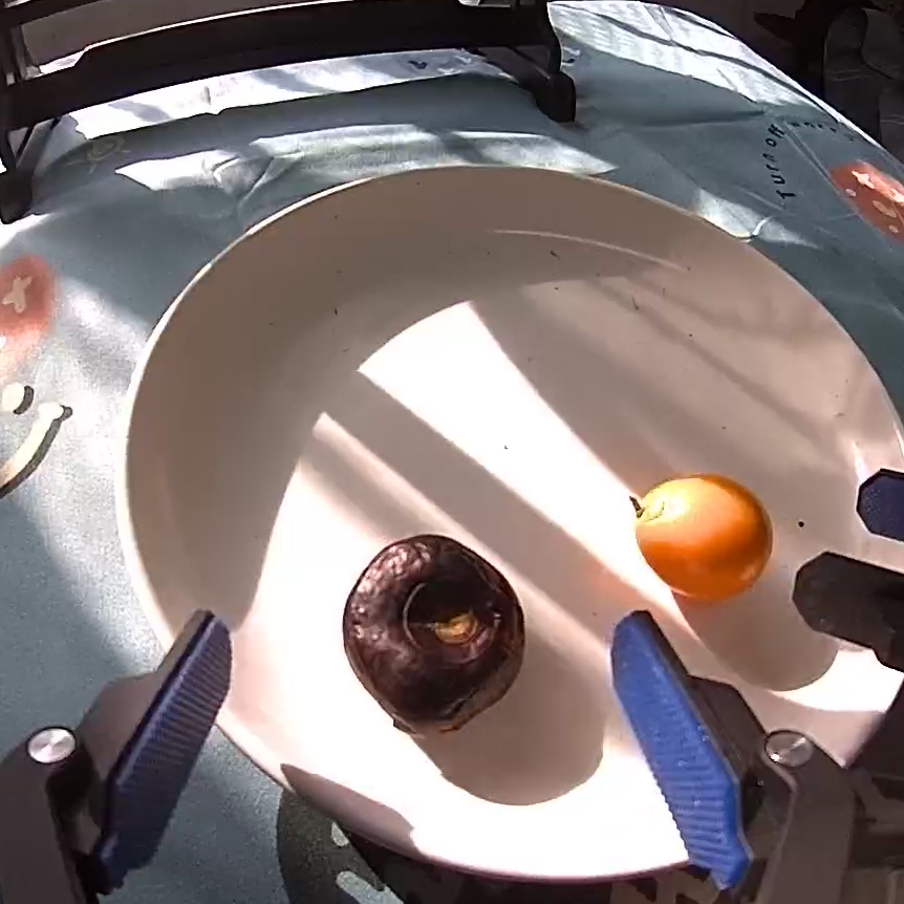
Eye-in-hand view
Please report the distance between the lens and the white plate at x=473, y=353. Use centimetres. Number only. 23
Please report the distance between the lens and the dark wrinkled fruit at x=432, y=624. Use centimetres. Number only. 15
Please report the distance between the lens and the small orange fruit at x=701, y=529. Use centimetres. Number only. 15
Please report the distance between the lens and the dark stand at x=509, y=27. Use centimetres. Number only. 37
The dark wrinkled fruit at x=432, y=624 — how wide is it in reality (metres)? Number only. 0.04
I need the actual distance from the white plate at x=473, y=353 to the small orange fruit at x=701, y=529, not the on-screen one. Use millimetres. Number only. 107
